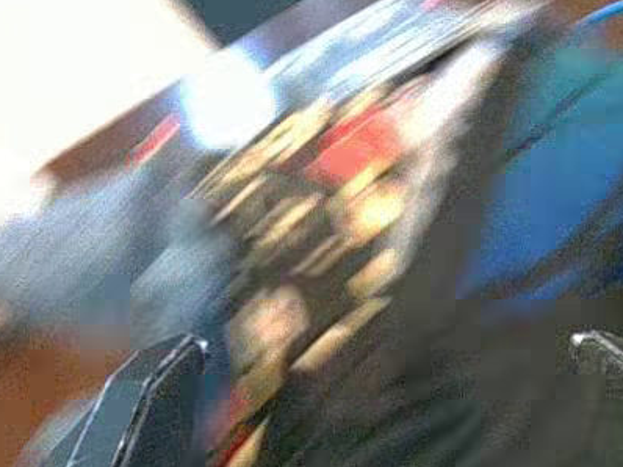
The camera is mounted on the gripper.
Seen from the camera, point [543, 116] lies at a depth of 23.6 cm.
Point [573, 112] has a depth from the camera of 23.5 cm.
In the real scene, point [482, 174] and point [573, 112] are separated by 4.4 cm, point to point.
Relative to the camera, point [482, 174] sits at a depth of 22.7 cm.
